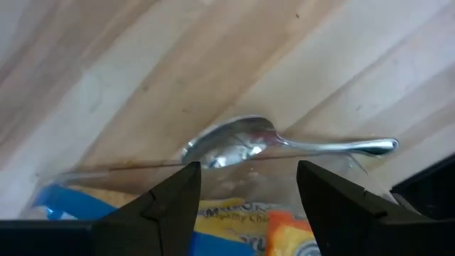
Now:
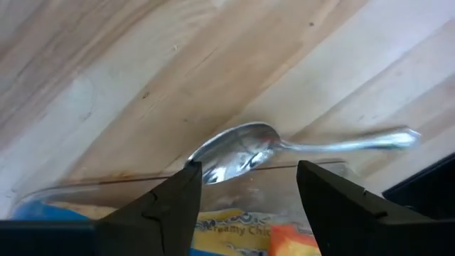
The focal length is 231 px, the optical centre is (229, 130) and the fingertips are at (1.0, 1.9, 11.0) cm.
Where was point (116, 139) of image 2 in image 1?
[122, 128]
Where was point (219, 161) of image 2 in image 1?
[218, 151]
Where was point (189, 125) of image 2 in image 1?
[188, 115]
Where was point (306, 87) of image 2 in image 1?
[299, 76]
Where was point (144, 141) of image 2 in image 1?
[147, 130]
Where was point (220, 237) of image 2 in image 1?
[222, 223]
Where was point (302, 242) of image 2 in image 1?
[298, 228]
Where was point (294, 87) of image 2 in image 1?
[287, 77]
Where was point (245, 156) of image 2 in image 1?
[242, 148]
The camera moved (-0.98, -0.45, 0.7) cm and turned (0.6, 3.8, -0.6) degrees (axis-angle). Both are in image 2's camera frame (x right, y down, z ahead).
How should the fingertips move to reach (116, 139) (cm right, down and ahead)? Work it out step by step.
Same point in image 1: (122, 128)
Lens distortion: small
With the camera's turn undone = (122, 128) rotated by (-0.6, -3.8, 0.6) degrees = (103, 129)
Disparity in x = 103 - 116 = -13 px
Pixels from centre = 103 - 229 = -126 px
Depth = (focal length · move right - pixels from centre · move ahead) / disparity = (231 · (-0.98) - (-126) · 0.7) / (-13) = (-226.38 - (-88.2)) / (-13) = -138.18 / (-13) = 10.6 cm
Right of the camera = (x - centre x) · depth / focal length = (116 - 229) · 10.6 / 231 = -5.2 cm
Down from the camera = (y - centre y) · depth / focal length = (139 - 130) · 10.6 / 231 = 0.4 cm
From the fingertips = (right, down, depth) - fingertips = (-5.2, 0.4, 10.6) - (1.0, 1.9, 11.0) = (-6.2, -1.5, -0.4) cm
Between the fingers? no
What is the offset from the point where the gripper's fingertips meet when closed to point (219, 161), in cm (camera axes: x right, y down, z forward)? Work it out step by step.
Same point in image 1: (218, 151)
Lens distortion: small
With the camera's turn undone = (218, 151) rotated by (-0.6, -3.8, 0.6) degrees = (202, 153)
Disparity in x = 202 - 219 = -17 px
Pixels from centre = 202 - 229 = -27 px
Depth = (focal length · move right - pixels from centre · move ahead) / disparity = (231 · (-0.98) - (-27) · 0.7) / (-17) = (-226.38 - (-18.9)) / (-17) = -207.48 / (-17) = 12.2 cm
Right of the camera = (x - centre x) · depth / focal length = (219 - 229) · 12.2 / 231 = -0.5 cm
Down from the camera = (y - centre y) · depth / focal length = (161 - 130) · 12.2 / 231 = 1.6 cm
From the fingertips = (right, down, depth) - fingertips = (-0.5, 1.6, 12.2) - (1.0, 1.9, 11.0) = (-1.5, -0.3, 1.2) cm
Between the fingers? maybe
